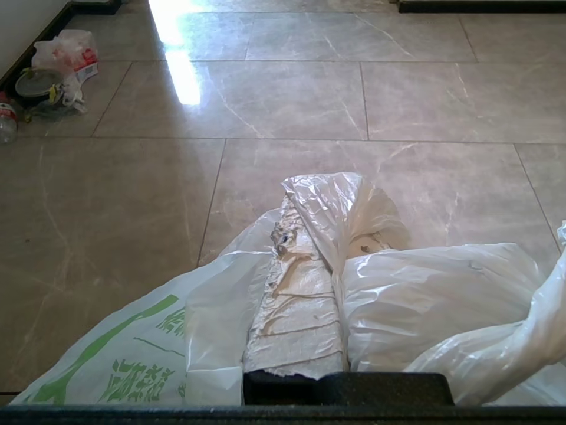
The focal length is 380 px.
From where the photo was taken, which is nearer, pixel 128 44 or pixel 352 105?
pixel 352 105

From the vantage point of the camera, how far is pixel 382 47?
1.370 meters

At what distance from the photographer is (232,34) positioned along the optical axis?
146.6 centimetres

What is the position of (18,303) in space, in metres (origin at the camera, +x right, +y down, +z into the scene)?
(-0.559, 0.192, 0.812)

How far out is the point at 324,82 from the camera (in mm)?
1250

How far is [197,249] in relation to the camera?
0.873 metres

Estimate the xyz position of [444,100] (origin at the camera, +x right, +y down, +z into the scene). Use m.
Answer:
(0.505, -0.351, 1.167)

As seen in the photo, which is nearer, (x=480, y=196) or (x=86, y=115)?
(x=480, y=196)

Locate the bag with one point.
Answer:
(422, 295)

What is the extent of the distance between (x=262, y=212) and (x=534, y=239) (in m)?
0.634

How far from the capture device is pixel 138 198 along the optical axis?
3.213 ft

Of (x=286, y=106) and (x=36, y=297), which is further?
(x=286, y=106)

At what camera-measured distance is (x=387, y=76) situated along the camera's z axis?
4.117ft

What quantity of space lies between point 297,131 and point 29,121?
0.831 meters

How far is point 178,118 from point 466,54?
101.7 cm

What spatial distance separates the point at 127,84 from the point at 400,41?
98.7 cm

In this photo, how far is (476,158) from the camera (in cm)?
101.1

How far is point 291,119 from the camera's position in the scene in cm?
114.1
